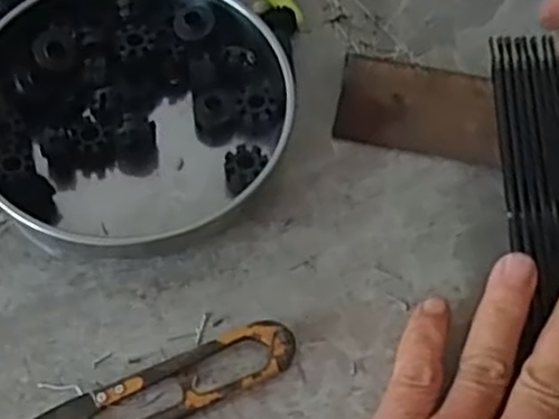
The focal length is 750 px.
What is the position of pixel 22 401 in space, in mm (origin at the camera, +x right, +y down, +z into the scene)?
(-98, 74, 277)

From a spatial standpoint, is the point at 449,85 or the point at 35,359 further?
the point at 449,85

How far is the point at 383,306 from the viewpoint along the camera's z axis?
31.0 centimetres

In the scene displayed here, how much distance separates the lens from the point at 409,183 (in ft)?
1.121

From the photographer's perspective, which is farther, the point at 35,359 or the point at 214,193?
the point at 214,193

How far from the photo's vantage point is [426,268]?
1.055 ft

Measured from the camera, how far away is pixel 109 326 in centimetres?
29.7

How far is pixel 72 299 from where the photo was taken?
302 mm

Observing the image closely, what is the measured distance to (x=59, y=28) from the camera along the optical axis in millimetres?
346

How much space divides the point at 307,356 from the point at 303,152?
9.6 centimetres

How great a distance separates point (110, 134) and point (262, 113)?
6.8 cm

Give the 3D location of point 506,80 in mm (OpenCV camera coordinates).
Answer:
(96, -54, 335)

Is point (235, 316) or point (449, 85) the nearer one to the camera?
point (235, 316)

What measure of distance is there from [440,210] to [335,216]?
0.150ft

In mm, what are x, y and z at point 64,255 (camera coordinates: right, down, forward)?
(-91, 20, 310)

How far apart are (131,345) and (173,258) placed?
4.2 cm

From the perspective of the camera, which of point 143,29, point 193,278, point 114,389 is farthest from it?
point 143,29

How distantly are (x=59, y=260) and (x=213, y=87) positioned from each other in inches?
4.04

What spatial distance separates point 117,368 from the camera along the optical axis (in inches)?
11.31

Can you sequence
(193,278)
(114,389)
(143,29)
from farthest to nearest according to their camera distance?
(143,29), (193,278), (114,389)

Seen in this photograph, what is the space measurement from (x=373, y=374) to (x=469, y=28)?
0.624 ft

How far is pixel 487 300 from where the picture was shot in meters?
0.291

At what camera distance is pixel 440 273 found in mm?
320
